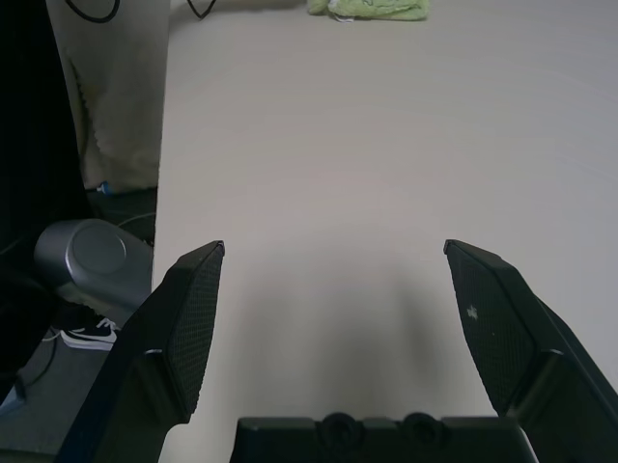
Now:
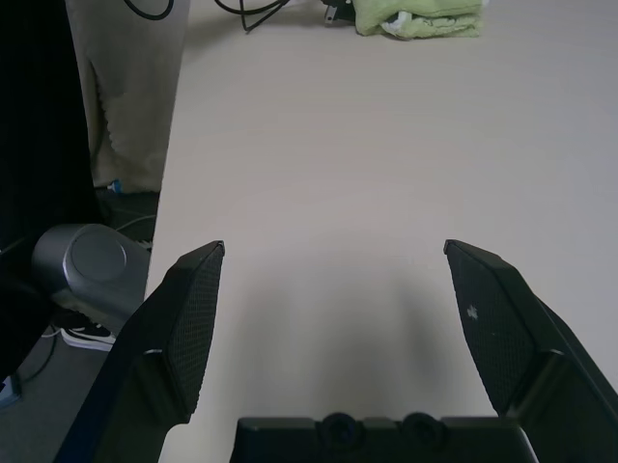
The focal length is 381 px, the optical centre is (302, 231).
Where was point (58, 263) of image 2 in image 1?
[60, 258]
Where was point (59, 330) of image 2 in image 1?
[59, 333]
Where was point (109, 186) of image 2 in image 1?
[99, 188]
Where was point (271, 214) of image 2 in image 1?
[272, 192]
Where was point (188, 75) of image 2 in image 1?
[178, 64]
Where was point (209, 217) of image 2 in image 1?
[211, 198]
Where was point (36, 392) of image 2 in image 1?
[39, 395]
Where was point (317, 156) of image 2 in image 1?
[312, 135]
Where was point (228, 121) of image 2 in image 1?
[222, 106]
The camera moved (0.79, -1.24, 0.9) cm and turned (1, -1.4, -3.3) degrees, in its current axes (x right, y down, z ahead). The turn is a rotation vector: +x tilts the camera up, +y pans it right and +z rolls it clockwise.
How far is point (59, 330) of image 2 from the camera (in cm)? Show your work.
Same point in image 1: (59, 333)
Lens distortion: small
Corrected for the turn = (59, 333) rotated by (-1, 1.4, 3.3) degrees = (65, 325)
Parallax in x = 65 - 59 = 6 px, too small to triangulate
Depth ~ 92.6 cm
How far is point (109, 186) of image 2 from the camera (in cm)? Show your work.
Same point in image 1: (99, 188)
Lens distortion: small
Corrected for the turn = (99, 188) rotated by (-1, 1.4, 3.3) degrees = (114, 184)
Parallax in x = 114 - 109 = 5 px, too small to triangulate
Depth ~ 124.1 cm
